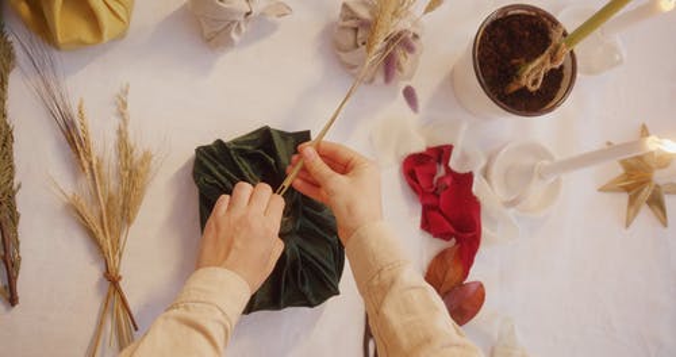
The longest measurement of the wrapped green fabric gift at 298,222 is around 22.1 centimeters.
